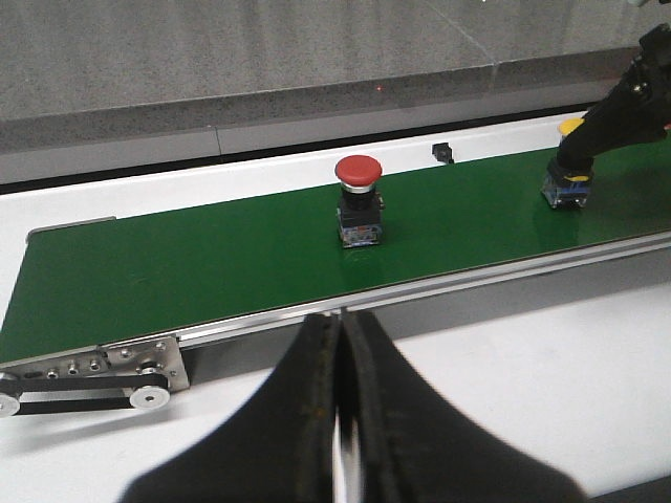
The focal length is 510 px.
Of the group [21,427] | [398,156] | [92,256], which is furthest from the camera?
[398,156]

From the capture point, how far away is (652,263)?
515 millimetres

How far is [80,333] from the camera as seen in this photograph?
1.252ft

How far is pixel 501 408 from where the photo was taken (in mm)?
399

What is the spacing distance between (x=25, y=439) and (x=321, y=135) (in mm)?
465

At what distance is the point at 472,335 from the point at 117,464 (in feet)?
0.977

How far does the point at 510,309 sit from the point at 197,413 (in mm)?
286

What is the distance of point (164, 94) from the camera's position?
617 millimetres

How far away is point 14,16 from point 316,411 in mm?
1026

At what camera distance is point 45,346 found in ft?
1.226

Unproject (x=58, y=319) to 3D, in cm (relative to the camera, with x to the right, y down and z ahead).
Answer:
(-21.1, 6.9, 39.4)

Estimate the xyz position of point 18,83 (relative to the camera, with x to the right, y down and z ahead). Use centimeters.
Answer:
(-39.8, -18.2, 64.9)

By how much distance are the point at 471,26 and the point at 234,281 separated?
0.571 metres

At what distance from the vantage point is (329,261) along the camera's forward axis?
0.432 metres

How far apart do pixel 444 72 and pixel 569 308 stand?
13.29 inches

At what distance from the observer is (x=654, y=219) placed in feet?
1.501

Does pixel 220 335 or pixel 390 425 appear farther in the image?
pixel 220 335

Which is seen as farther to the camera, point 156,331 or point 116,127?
point 116,127

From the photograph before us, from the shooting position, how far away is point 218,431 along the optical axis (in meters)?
0.070

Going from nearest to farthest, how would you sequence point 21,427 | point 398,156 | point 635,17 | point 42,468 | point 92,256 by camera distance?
point 42,468
point 21,427
point 92,256
point 398,156
point 635,17

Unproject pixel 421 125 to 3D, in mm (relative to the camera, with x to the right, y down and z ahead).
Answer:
(119, -144, 717)

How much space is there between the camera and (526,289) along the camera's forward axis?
493mm

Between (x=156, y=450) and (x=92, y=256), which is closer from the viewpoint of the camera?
(x=156, y=450)
